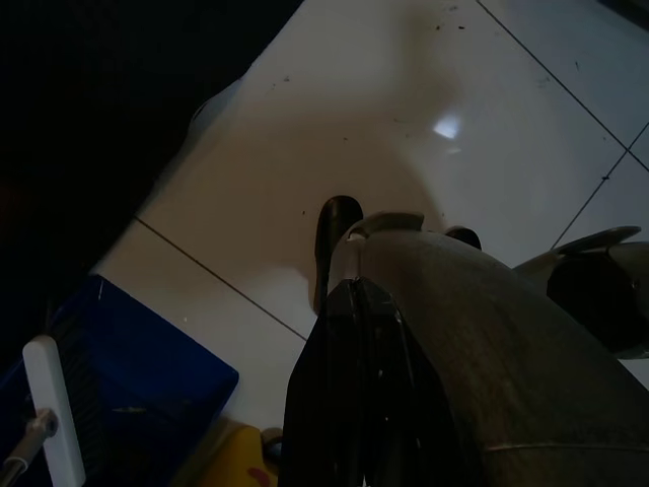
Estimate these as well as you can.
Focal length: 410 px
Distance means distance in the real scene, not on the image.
Question: Kindly provide the distance between pixel (88, 277) and pixel (439, 45). Tell me briefly.
Answer: Around 0.584 m.

Question: From the camera, how far is pixel (220, 312)? Tell me briefly.
Answer: Approximately 0.606 m.

Question: I'm checking: pixel (439, 45) further than 0.8 m from the camera?
Answer: Nope

Question: What distance is pixel (96, 263) from the camera at? Tell me briefly.
Answer: 0.558 m, roughly.

